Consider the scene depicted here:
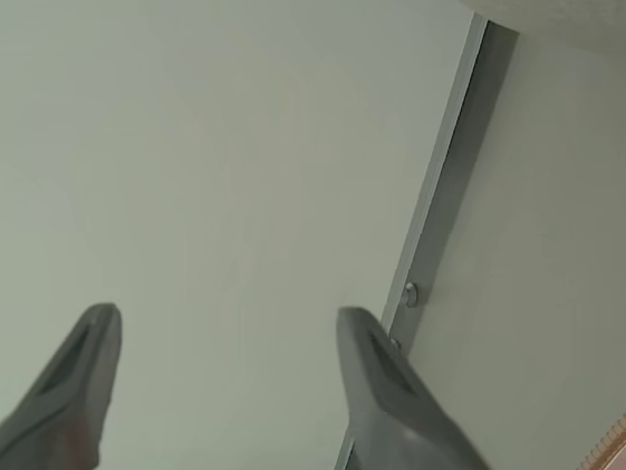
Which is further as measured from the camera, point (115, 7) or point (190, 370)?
point (190, 370)

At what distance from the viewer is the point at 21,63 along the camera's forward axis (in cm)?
54.1

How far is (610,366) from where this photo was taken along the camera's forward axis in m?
0.579

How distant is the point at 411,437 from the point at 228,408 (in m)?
0.785

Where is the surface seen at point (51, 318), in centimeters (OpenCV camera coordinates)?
(-33.5, 10.7, 65.9)

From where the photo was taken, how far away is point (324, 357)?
828 mm

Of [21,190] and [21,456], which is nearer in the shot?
[21,456]

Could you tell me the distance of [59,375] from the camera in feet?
0.273

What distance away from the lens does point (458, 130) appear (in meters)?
0.834

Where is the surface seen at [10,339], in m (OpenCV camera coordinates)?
(-0.390, 0.136, 0.651)

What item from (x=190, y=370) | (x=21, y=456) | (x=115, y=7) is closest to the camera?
(x=21, y=456)

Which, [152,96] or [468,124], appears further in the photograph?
[468,124]

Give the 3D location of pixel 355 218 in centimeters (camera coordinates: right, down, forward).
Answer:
(5.3, -2.1, 74.8)

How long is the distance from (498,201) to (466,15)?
22.6 cm

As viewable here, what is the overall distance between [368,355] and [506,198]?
0.677m

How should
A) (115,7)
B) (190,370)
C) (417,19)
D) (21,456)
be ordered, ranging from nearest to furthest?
(21,456) < (115,7) < (417,19) < (190,370)

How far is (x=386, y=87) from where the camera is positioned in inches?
27.03

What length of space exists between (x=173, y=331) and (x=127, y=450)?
0.226 metres

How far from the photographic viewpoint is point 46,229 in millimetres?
615

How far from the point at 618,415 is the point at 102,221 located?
578mm

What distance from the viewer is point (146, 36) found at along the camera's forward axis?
57.5 cm

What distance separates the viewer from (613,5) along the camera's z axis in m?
0.252

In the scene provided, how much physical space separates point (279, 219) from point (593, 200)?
336 millimetres
